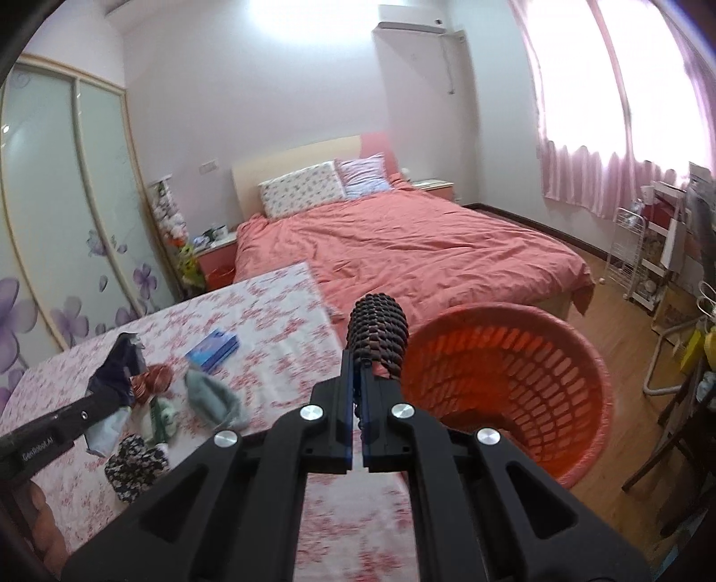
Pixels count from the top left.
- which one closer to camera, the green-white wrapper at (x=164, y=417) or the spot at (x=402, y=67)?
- the green-white wrapper at (x=164, y=417)
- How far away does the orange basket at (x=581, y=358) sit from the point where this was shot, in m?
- 0.247 m
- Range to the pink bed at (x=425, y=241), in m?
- 1.214 m
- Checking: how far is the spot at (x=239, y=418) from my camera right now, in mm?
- 242 mm
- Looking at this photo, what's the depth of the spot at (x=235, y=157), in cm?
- 206.2 cm
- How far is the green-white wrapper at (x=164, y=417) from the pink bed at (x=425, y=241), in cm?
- 117.7 cm
